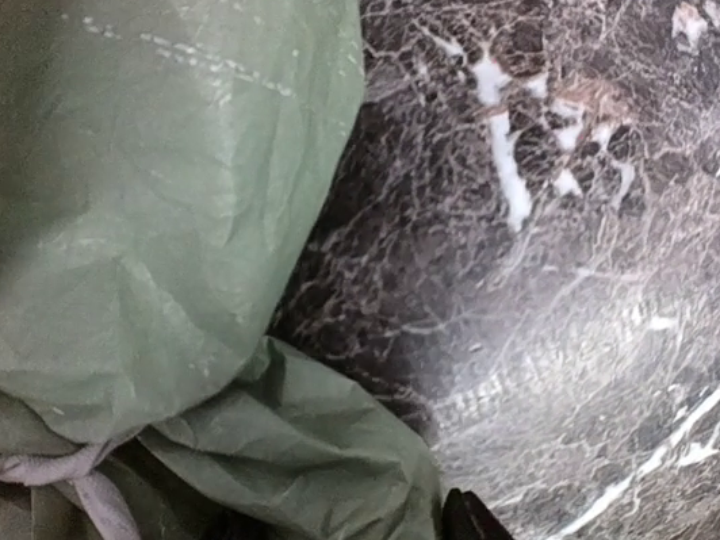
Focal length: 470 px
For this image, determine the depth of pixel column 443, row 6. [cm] The camera is 9.0 centimeters from pixel column 443, row 6.
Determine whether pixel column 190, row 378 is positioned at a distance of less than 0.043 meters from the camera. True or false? False.
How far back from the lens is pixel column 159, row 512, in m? Close to 0.073 meters.
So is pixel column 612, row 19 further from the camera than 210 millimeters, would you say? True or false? False.
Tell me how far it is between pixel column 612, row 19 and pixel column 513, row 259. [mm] approx 66 millimeters
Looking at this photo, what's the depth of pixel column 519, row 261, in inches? 4.0 inches, roughly.
